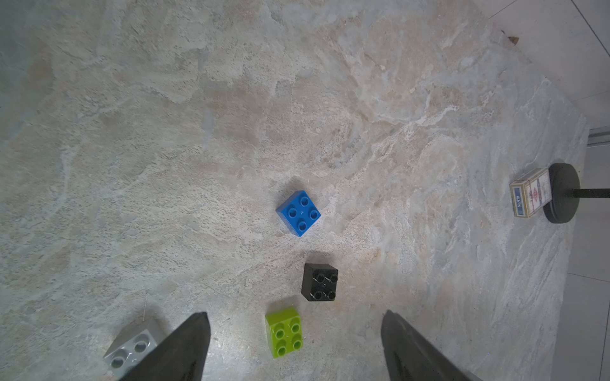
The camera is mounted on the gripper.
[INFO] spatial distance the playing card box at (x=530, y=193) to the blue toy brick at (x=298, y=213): 427 millimeters.
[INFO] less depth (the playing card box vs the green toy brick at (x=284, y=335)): The green toy brick.
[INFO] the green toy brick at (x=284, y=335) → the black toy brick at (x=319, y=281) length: 57 millimeters.
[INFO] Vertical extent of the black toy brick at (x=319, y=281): 21 millimeters.
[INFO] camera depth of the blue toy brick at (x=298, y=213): 204 millimeters.
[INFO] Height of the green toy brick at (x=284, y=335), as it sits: 21 millimeters.
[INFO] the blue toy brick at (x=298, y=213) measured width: 33 millimeters.
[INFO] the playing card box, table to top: 20 millimeters.
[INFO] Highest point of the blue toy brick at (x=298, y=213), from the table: 21 millimeters.
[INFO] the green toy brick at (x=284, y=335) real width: 32 millimeters.
